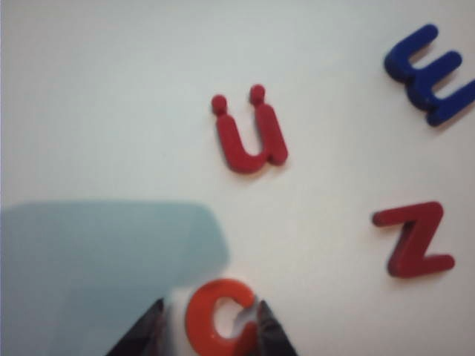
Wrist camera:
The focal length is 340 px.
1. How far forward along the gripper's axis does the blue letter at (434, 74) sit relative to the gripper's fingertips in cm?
6.1 centimeters along the approach axis.
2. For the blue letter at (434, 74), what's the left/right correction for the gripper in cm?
That's 7.8 centimeters to the right.
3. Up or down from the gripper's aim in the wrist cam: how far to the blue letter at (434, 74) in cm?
A correction of 5.3 centimeters up.
